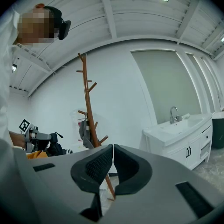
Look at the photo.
> how far away is the spot at pixel (146, 81) from the camera in this shot
Use cm. No need to be exact. Format: JSON
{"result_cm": 109}
> Which is farther away in this picture, the stand near (86, 92) or the spot at pixel (103, 113)? Format: JSON
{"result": "spot at pixel (103, 113)"}
> What's the depth of the spot at pixel (166, 115) in this frame, in cm? No need to be exact. Format: JSON
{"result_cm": 99}
> From where the camera sits, does the spot at pixel (131, 143) lie nearer than the spot at pixel (67, 60)? Format: JSON
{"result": true}
> Along the viewing direction, how far away is the spot at pixel (136, 69), in cm? No need to be exact. Format: JSON
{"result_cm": 105}
> please estimate depth for the spot at pixel (128, 158)
Use cm. No need to be exact. Format: JSON
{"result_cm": 7}
